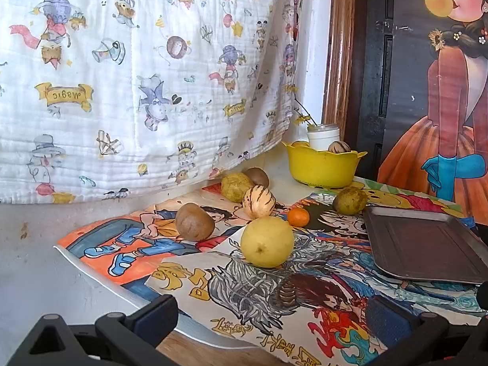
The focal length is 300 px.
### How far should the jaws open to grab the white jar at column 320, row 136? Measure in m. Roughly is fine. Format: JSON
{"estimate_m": 0.08}

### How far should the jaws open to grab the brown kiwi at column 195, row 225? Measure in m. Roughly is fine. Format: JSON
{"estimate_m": 0.05}

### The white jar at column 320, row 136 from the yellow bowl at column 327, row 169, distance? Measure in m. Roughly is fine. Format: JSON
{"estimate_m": 0.08}

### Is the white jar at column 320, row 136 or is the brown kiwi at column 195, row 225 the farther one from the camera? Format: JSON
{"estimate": "white jar"}

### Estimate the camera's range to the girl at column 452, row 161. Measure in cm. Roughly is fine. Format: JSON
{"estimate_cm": 89}

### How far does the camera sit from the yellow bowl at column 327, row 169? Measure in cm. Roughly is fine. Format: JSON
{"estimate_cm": 67}

